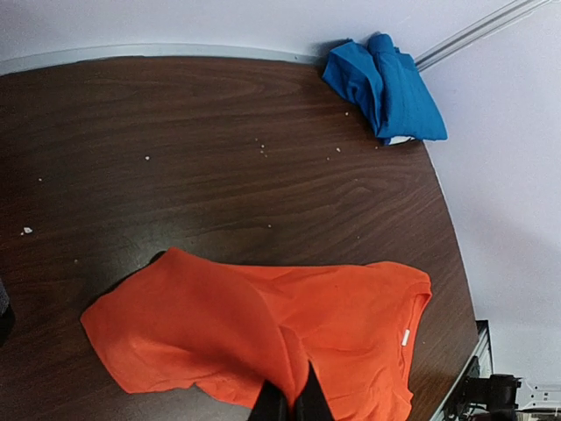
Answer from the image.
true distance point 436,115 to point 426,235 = 10 inches
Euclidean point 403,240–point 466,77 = 17 inches
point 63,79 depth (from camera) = 9 inches
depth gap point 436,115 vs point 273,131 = 7 inches
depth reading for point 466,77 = 22 inches
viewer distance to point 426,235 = 21 inches
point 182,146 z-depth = 12 inches
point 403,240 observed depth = 19 inches
